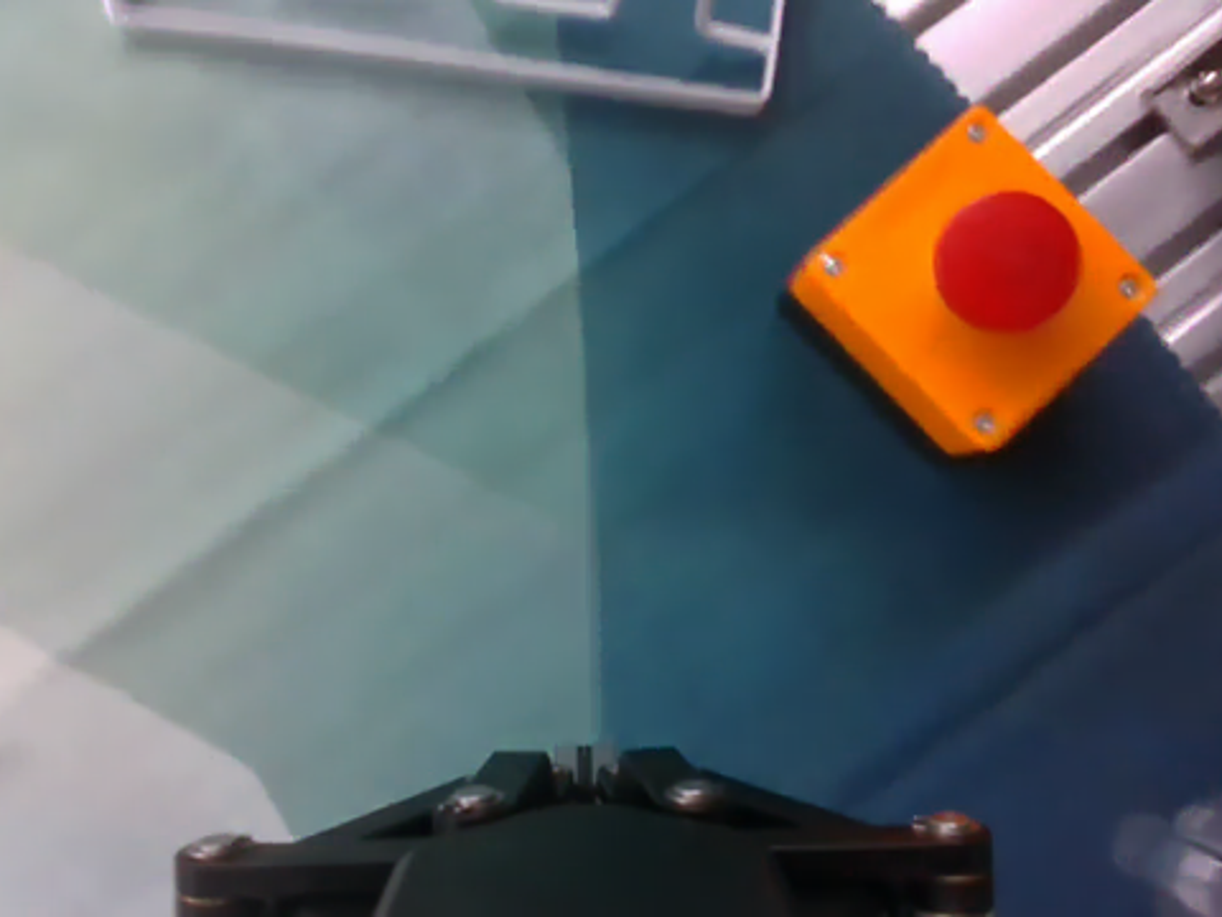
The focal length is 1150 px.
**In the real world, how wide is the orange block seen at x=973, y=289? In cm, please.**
About 7.8cm across.

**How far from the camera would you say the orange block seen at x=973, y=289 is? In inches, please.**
About 13.2in from the camera.

